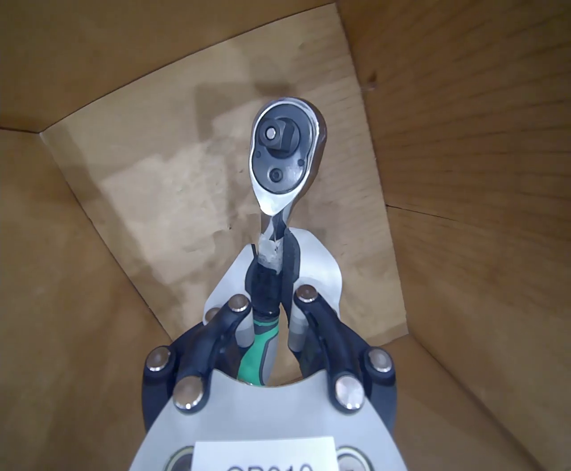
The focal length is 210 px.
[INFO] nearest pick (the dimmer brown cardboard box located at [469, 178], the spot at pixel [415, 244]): dimmer brown cardboard box located at [469, 178]
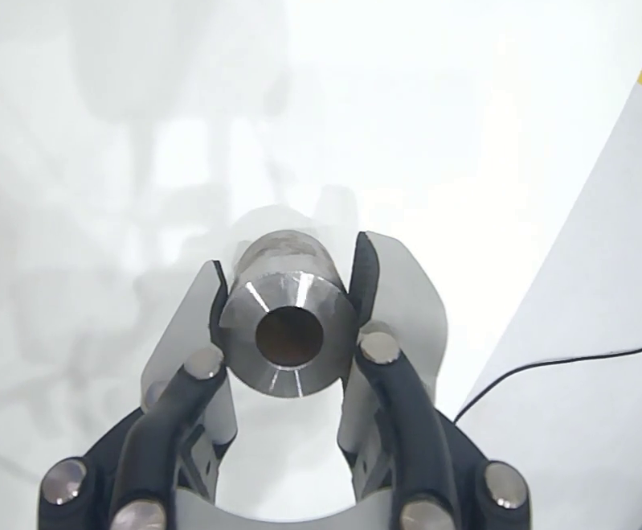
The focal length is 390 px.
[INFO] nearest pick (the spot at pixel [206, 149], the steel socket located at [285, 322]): steel socket located at [285, 322]
